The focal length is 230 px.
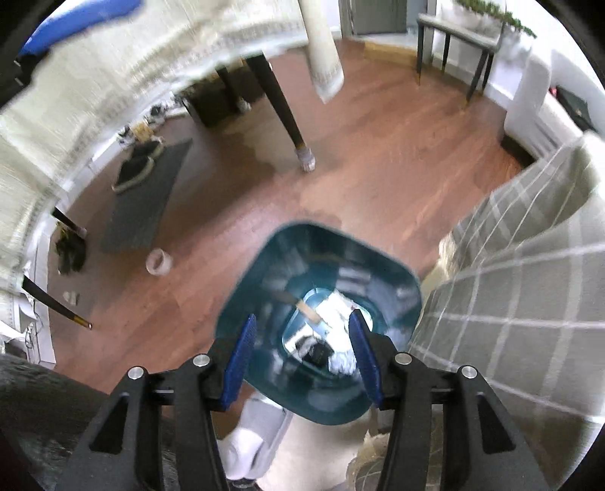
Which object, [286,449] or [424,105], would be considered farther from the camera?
[424,105]

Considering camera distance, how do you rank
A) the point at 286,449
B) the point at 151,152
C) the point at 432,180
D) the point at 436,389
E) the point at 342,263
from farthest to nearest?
the point at 151,152
the point at 432,180
the point at 286,449
the point at 342,263
the point at 436,389

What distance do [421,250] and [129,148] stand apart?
162.0 centimetres

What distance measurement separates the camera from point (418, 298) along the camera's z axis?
0.257 metres

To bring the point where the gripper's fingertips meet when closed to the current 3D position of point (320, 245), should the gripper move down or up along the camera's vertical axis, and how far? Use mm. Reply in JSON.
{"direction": "up", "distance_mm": 51}

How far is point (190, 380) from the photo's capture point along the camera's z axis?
2.45 inches

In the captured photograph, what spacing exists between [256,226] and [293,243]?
339mm

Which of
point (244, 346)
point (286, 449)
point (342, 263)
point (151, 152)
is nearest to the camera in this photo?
point (244, 346)

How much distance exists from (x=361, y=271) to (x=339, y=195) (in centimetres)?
35.2

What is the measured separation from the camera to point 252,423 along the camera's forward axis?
394 mm

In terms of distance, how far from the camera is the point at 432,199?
2.022ft

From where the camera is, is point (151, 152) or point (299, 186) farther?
point (151, 152)

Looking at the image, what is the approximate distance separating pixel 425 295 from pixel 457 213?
29.0 cm

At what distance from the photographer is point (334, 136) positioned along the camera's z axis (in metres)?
0.772

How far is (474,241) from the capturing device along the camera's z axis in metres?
0.219

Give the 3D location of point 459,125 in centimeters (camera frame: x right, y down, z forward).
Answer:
(70.6, -57.6, 73.9)

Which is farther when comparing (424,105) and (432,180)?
(424,105)

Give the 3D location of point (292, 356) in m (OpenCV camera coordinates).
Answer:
(-0.021, 0.231, 0.492)

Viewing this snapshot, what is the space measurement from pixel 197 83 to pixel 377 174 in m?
0.852

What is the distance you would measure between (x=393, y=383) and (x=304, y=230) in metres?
0.273

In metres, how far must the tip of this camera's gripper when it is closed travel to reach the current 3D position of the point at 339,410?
0.205

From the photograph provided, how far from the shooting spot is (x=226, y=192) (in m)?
0.735

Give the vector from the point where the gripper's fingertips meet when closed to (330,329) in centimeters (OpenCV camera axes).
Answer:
(6.3, 13.5, 38.0)

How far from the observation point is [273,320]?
47.8cm

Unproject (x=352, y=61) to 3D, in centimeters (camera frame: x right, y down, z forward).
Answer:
(32.0, -122.7, 106.8)

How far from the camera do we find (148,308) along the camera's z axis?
616 millimetres

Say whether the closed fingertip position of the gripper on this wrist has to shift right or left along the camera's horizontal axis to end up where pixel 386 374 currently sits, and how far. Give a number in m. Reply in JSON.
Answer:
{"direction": "right", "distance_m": 0.029}
